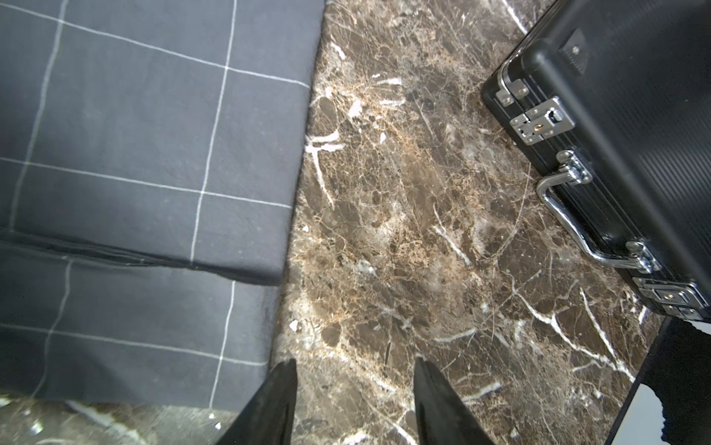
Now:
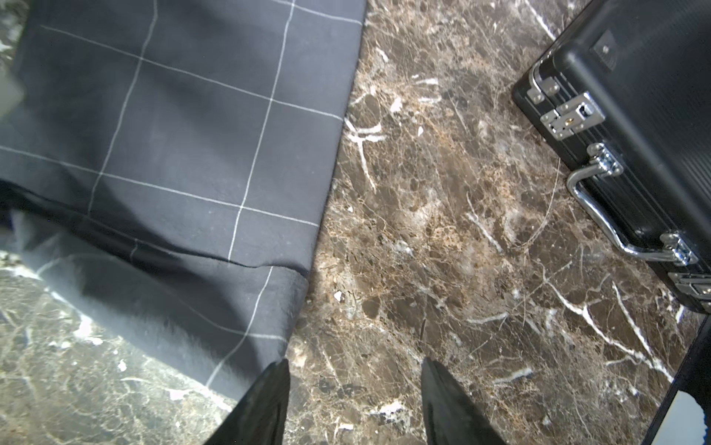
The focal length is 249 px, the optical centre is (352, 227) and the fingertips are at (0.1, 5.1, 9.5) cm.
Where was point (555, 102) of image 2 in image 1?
[524, 105]
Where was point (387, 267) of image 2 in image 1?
[348, 289]
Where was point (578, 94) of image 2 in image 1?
[547, 98]
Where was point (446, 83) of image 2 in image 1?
[410, 83]
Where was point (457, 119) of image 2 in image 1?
[423, 124]
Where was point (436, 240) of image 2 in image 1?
[401, 256]
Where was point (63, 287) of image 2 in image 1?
out of view
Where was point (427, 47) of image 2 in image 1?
[389, 42]
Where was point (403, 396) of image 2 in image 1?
[368, 425]
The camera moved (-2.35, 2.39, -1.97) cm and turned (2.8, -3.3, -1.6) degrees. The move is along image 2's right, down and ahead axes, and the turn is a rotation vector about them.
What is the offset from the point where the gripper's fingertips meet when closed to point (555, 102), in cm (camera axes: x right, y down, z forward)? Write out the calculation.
Match in image 1: (524, 105)
Lens distortion: small
With the camera's turn undone = (524, 105) rotated by (-2.8, 3.3, 1.6) degrees = (545, 120)
Shift in y = 120 - 102 = 18 px
Pixels from centre = 120 - 227 = -107 px
Depth = (focal length * move down - pixels from centre * move ahead) / shift = (249 * 2.39 - (-107) * (-1.97)) / 18 = (595.11 - 210.79) / 18 = 384.32 / 18 = 21.4 cm
Right of the camera ~ 17.5 cm
Down from the camera ~ -10.0 cm
Offset = (right, down, depth) - fingertips = (17.5, -10.0, 21.4) - (0.1, 5.1, 9.5) = (17.4, -15.1, 11.9) cm
Between the fingers? no
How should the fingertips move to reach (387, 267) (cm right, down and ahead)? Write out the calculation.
Match in image 1: (348, 289)
Lens distortion: small
With the camera's turn undone = (348, 289) rotated by (-2.8, 3.3, 1.6) degrees = (360, 302)
Shift in y = 302 - 267 = 35 px
Pixels from centre = 302 - 227 = 75 px
Depth = (focal length * move down - pixels from centre * move ahead) / shift = (249 * 2.39 - 75 * (-1.97)) / 35 = (595.11 - (-147.75)) / 35 = 742.86 / 35 = 21.2 cm
Right of the camera ~ 3.0 cm
Down from the camera ~ 3.1 cm
Offset = (right, down, depth) - fingertips = (3.0, 3.1, 21.2) - (0.1, 5.1, 9.5) = (2.9, -2.0, 11.7) cm
Between the fingers? no
